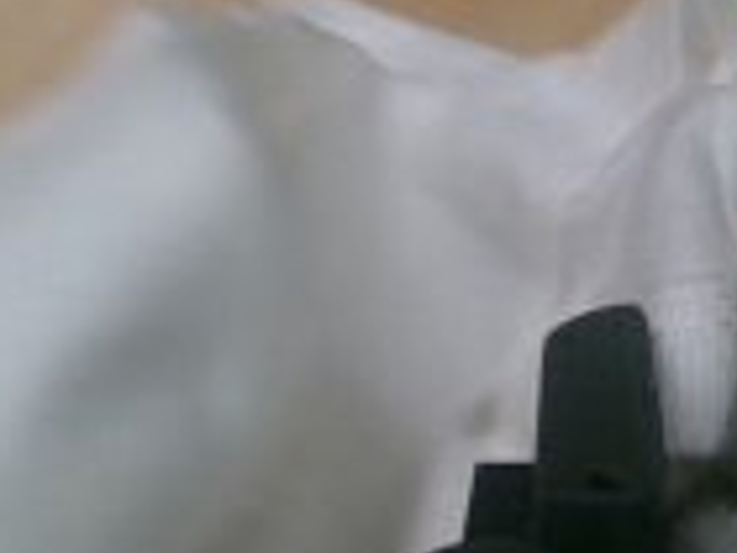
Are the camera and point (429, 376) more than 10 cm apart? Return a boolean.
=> True
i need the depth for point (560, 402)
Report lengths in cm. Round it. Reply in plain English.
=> The range from the camera to point (560, 402) is 9 cm.
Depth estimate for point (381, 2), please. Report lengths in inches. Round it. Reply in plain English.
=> Point (381, 2) lies at roughly 9 in from the camera.
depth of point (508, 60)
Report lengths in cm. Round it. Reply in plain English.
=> Looking through the camera, point (508, 60) is about 21 cm away.
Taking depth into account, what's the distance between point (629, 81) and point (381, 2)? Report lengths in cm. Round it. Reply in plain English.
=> Point (629, 81) and point (381, 2) are 7 cm apart.
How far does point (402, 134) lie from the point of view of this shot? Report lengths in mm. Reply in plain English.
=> In this image, the depth of point (402, 134) is roughly 192 mm.
